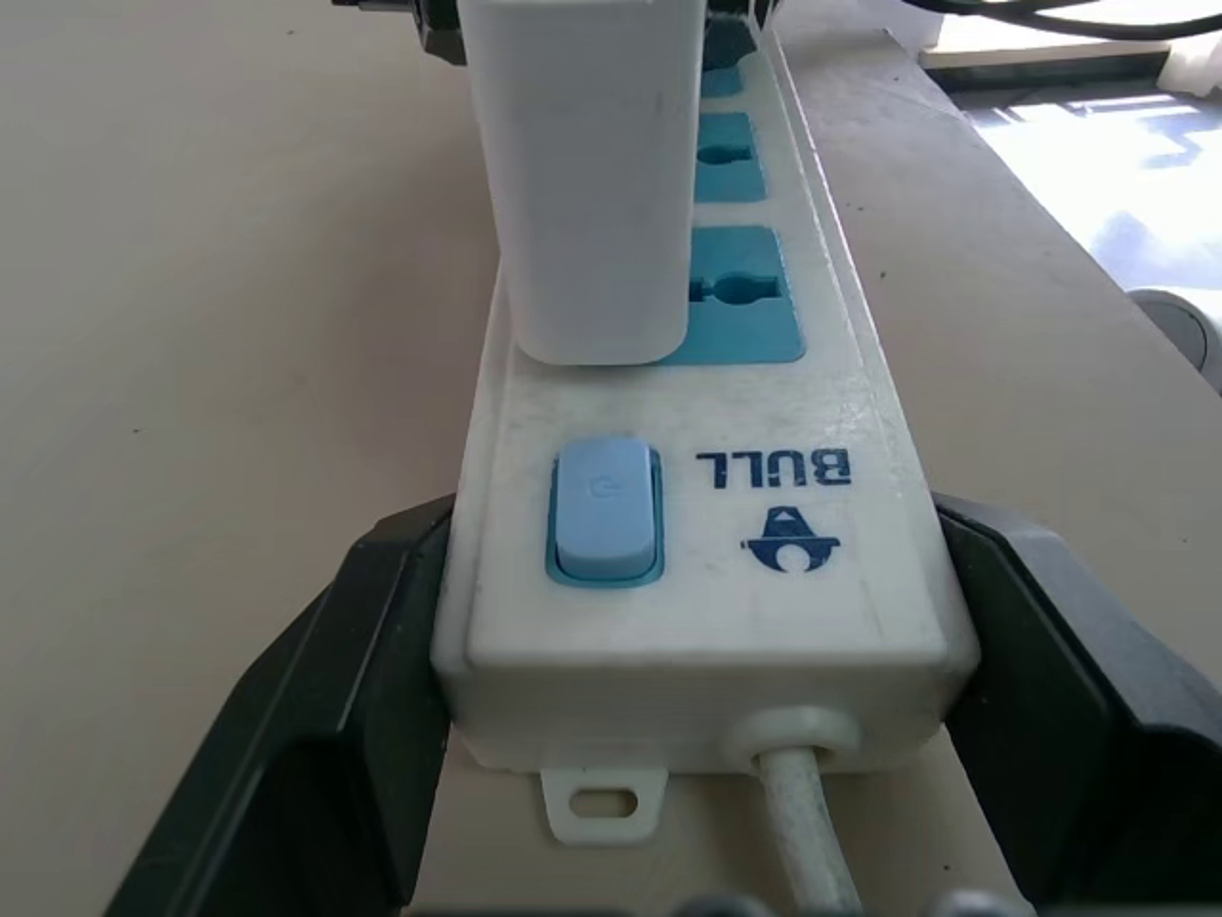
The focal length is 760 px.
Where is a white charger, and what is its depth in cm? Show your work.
Location: (581, 172)
Edges: (489, 183), (694, 183)
Size in pixels = 694 - 489 = 205 px
True size: about 2.4 cm
Distance from the camera = focal length * true size / size in pixels = 760 * 2.4 / 205 = 8.9 cm
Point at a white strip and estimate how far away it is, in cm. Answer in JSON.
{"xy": [707, 572], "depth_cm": 8.4}
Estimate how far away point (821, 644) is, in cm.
7.7
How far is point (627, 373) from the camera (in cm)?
10.3
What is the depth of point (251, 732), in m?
0.061
